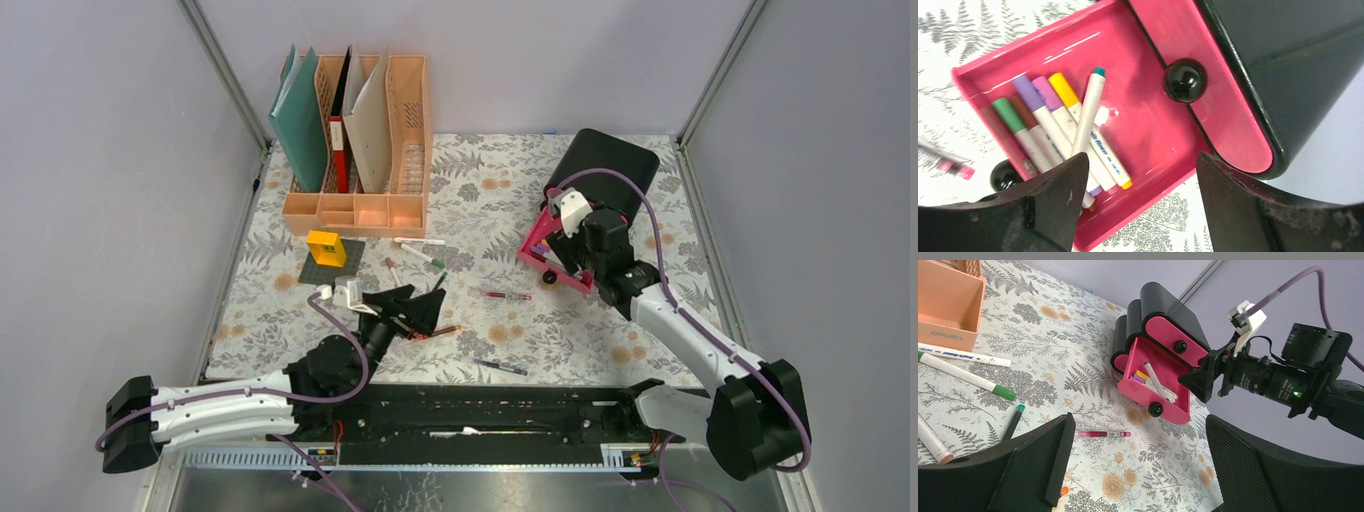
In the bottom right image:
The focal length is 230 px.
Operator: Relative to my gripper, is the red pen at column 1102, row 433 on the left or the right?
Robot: left
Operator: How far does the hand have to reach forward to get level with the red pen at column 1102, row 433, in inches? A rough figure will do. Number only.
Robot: 4
